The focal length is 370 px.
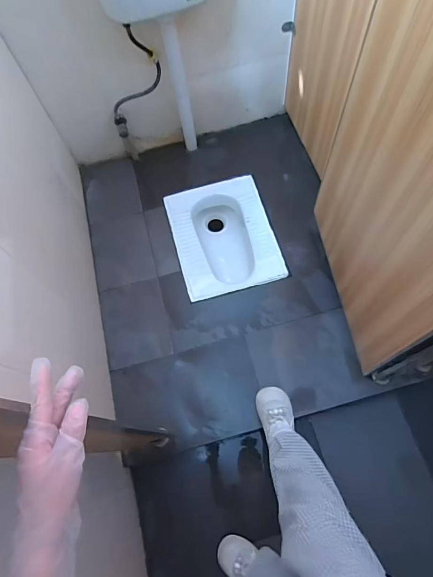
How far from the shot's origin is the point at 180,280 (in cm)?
128.2

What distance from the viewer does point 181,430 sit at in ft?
3.64

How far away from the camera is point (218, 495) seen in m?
1.94

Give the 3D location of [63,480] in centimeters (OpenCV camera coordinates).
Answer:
(-12.8, 16.0, 31.0)

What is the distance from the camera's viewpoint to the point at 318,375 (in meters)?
1.19

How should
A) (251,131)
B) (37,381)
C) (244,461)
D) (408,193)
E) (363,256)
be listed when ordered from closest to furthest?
(37,381) < (408,193) < (363,256) < (251,131) < (244,461)

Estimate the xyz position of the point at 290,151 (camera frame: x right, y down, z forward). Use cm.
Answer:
(31.9, -59.0, 159.8)

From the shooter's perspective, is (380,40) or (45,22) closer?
(380,40)

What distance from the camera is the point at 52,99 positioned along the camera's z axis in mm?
1202

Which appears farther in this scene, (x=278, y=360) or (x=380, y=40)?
(x=278, y=360)

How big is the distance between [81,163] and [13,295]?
0.83 metres

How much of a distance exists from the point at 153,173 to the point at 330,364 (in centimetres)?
102.6

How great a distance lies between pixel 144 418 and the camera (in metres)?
1.13

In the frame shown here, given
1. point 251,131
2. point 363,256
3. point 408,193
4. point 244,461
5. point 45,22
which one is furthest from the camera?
point 244,461

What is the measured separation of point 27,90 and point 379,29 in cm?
95.1

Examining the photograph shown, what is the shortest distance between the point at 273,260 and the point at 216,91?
2.157 ft

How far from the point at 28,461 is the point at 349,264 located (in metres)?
0.92

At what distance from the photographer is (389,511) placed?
119.8 centimetres

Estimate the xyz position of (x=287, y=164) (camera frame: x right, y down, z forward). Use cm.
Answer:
(31.4, -54.9, 164.4)

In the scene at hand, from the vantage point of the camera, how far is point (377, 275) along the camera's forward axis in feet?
2.88

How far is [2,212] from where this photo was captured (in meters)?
0.75

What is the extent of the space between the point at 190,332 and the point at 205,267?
243mm

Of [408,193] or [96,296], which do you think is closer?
[408,193]
